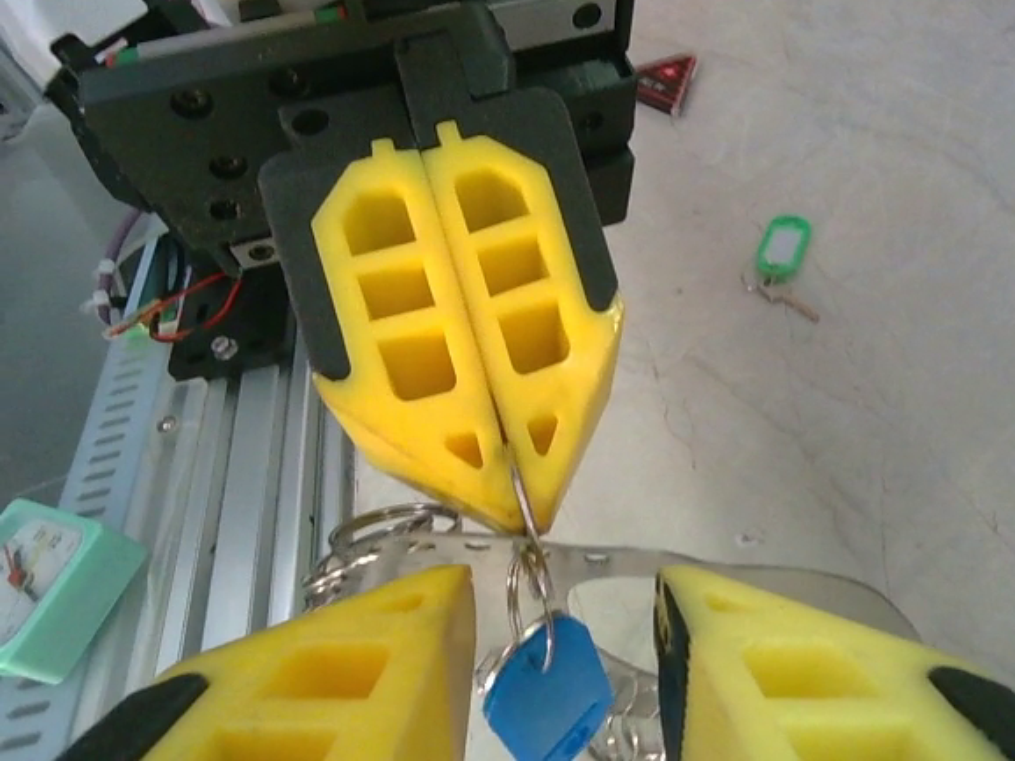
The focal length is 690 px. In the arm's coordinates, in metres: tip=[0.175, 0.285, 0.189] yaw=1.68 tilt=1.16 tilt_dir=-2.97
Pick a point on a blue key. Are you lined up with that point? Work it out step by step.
Blue key: pixel (547, 698)
Going straight down, the gripper lands at: (576, 632)
Offset right in the image ≈ -0.006 m
Offset up in the image ≈ -0.008 m
Image right, in the arm's axes = (cos(yaw), sin(yaw)) = (cos(1.68), sin(1.68)) = (-0.109, 0.994)
Image up, in the arm's axes = (-sin(yaw), cos(yaw)) = (-0.994, -0.109)
Move = offset right * image right + offset up * image up = -0.006 * (-0.109, 0.994) + (-0.008) * (-0.994, -0.109) = (0.009, -0.005) m
New position = tip + move = (0.175, 0.285) + (0.009, -0.005) = (0.184, 0.280) m
Distance to move = sqrt(0.009^2 + (-0.005)^2) = 0.010 m
Lined up (within 0.02 m)? 0.010 < 0.02, so yes
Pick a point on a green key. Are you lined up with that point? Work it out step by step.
Green key: pixel (782, 250)
Going straight down, the gripper lands at: (576, 632)
Offset right in the image ≈ 0.093 m
Offset up in the image ≈ 0.235 m
Image right, in the arm's axes = (cos(yaw), sin(yaw)) = (cos(1.68), sin(1.68)) = (-0.109, 0.994)
Image up, in the arm's axes = (-sin(yaw), cos(yaw)) = (-0.994, -0.109)
Move = offset right * image right + offset up * image up = 0.093 * (-0.109, 0.994) + 0.235 * (-0.994, -0.109) = (-0.244, 0.067) m
New position = tip + move = (0.175, 0.285) + (-0.244, 0.067) = (-0.069, 0.352) m
Distance to move = sqrt((-0.244)^2 + 0.067^2) = 0.253 m
Lined up (within 0.02 m)? 0.253 >= 0.02, so no
